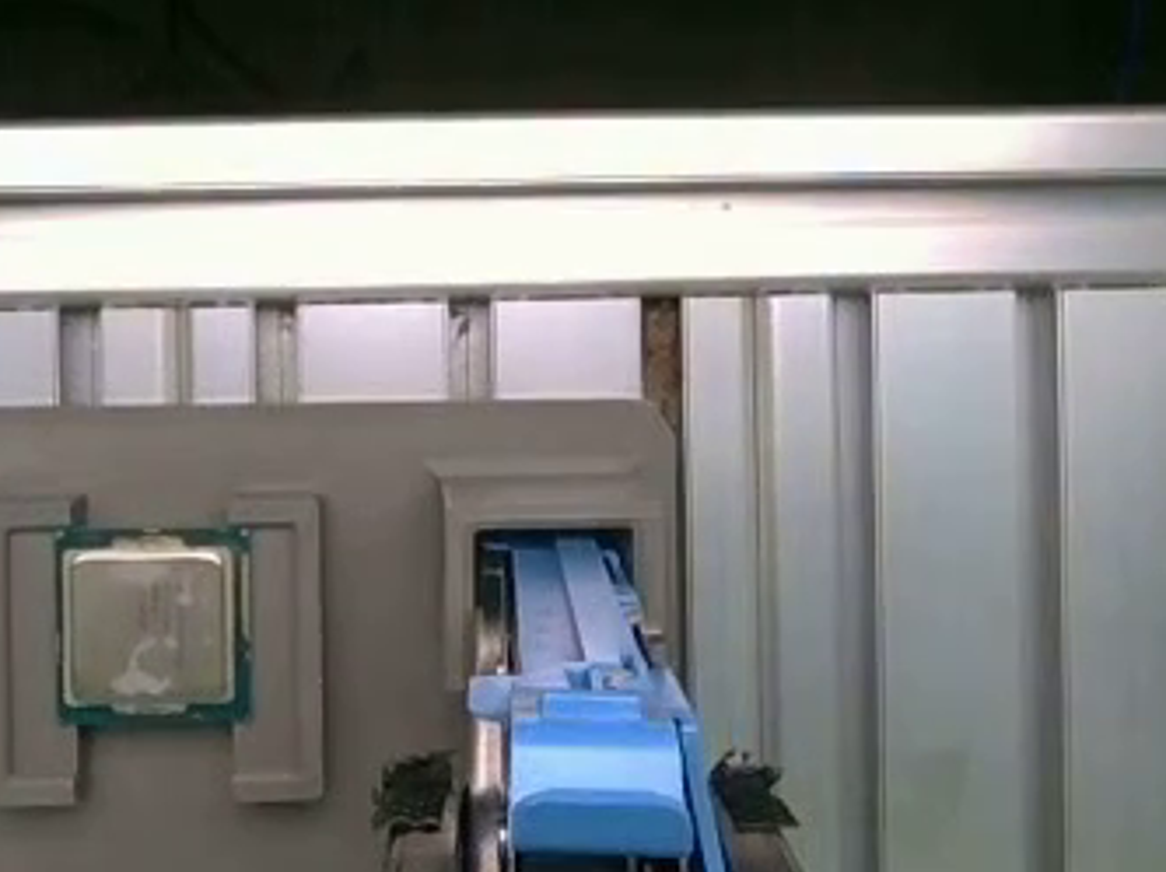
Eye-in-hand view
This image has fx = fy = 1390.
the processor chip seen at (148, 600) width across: 35 mm.
